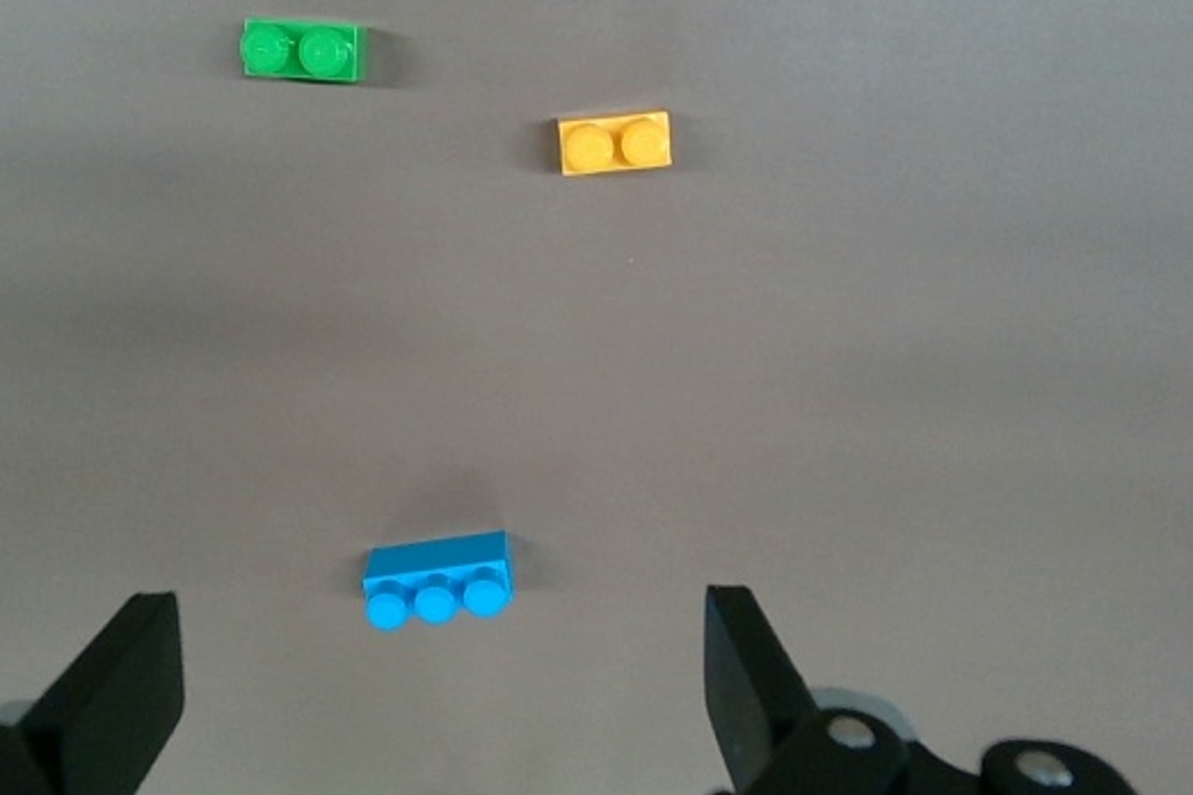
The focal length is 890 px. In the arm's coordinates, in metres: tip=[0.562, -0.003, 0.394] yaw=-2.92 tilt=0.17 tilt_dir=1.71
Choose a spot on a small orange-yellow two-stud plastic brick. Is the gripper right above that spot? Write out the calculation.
Small orange-yellow two-stud plastic brick: at (611, 145)
Where the gripper would land: (495, 206)
Offset right in the image ~ 0.067 m
Offset up in the image ~ 0.042 m
Image right, in the arm's axes = (cos(yaw), sin(yaw)) = (cos(-2.92), sin(-2.92)) = (-0.976, -0.220)
Image up, in the arm's axes = (-sin(yaw), cos(yaw)) = (0.220, -0.976)
Move = offset right * image right + offset up * image up = 0.067 * (-0.976, -0.220) + 0.042 * (0.220, -0.976) = (-0.056, -0.056) m
New position = tip + move = (0.562, -0.003) + (-0.056, -0.056) = (0.506, -0.059) m
Length of the move = sqrt((-0.056)**2 + (-0.056)**2) = 0.079 m
Lined up (within 0.02 m)? 0.079 >= 0.02, so no
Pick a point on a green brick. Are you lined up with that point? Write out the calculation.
Green brick: at (279, 49)
Where the gripper would land: (495, 206)
Offset right in the image ~ -0.113 m
Offset up in the image ~ 0.098 m
Image right, in the arm's axes = (cos(yaw), sin(yaw)) = (cos(-2.92), sin(-2.92)) = (-0.976, -0.220)
Image up, in the arm's axes = (-sin(yaw), cos(yaw)) = (0.220, -0.976)
Move = offset right * image right + offset up * image up = -0.113 * (-0.976, -0.220) + 0.098 * (0.220, -0.976) = (0.132, -0.071) m
New position = tip + move = (0.562, -0.003) + (0.132, -0.071) = (0.694, -0.074) m
Length of the move = sqrt(0.132**2 + (-0.071)**2) = 0.150 m
Lined up (within 0.02 m)? 0.150 >= 0.02, so no
